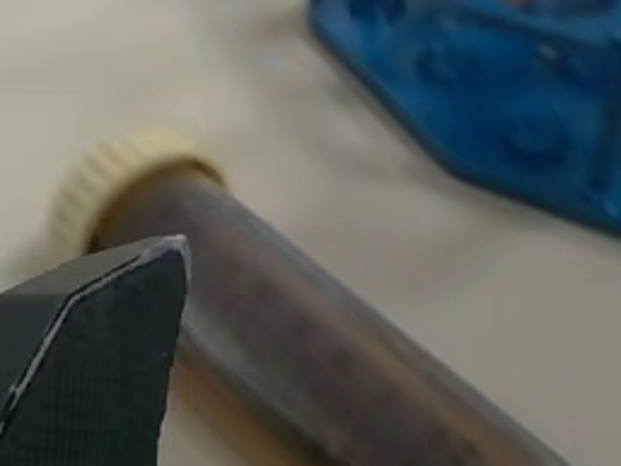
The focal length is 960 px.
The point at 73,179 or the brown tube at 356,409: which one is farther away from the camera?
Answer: the point at 73,179
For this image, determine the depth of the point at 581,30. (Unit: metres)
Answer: 0.180 m or so.
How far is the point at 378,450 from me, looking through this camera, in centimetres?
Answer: 14.4 cm.
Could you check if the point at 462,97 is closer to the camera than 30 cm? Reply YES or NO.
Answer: YES
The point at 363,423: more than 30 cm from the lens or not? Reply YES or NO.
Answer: NO
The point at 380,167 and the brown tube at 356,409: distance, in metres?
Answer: It comes to 0.084 m.
